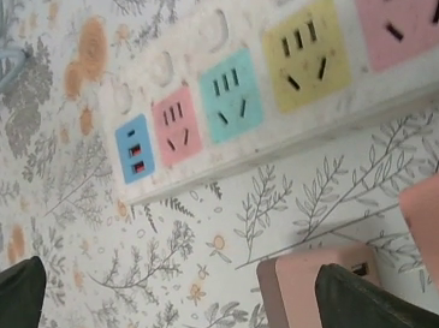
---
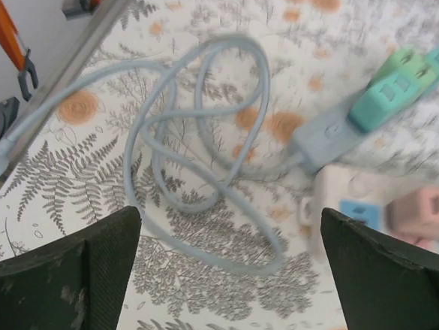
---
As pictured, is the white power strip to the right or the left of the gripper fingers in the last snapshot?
Right.
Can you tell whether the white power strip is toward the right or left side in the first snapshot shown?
Right.
